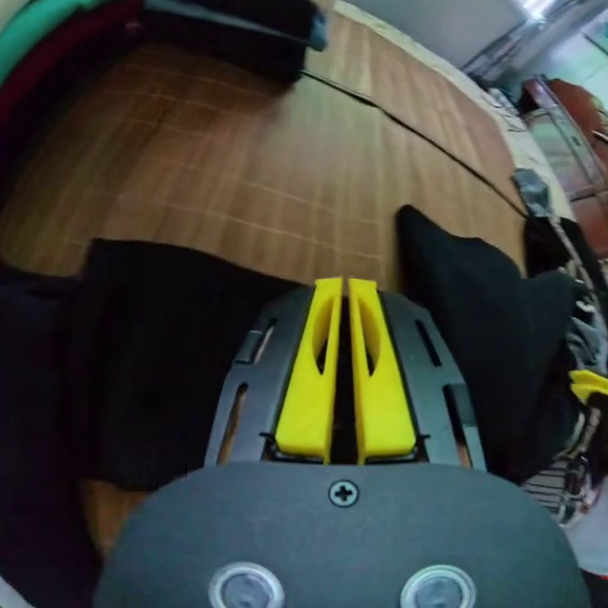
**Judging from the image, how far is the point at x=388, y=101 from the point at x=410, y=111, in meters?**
Roughly 0.069 m

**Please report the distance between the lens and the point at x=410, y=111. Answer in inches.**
Roughly 18.7 in

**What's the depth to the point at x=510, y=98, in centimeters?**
Roughly 106.2 cm

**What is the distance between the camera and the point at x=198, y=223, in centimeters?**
Roughly 25.1 cm

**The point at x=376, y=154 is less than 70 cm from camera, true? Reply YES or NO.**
YES

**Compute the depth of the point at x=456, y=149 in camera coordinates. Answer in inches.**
Roughly 20.1 in

